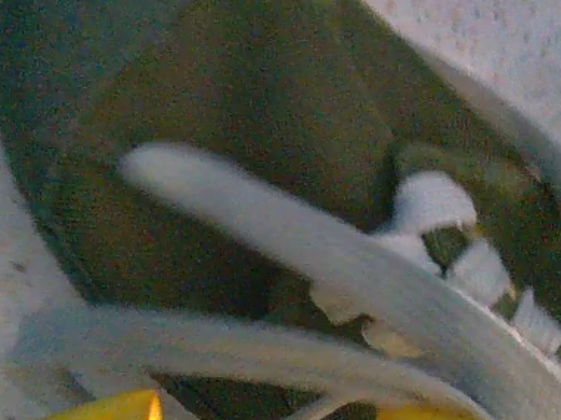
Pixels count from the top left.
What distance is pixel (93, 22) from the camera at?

Roughly 0.117 meters.

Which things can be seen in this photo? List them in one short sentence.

There is a dark green item, pale grey bands, small whitish pieces, a light speckled surface and yellow tips at the bottom edge.

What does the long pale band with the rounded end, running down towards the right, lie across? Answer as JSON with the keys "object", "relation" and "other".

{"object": "long pale band", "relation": "on", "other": "dark green item"}

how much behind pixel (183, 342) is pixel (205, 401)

Roughly 0.022 meters.

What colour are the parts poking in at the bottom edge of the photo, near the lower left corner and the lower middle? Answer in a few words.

Bright yellow.

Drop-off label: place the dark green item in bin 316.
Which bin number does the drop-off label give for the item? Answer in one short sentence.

The label gives bin 316.

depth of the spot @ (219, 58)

Roughly 0.120 meters.

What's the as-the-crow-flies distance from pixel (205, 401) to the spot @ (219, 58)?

Roughly 0.070 meters.

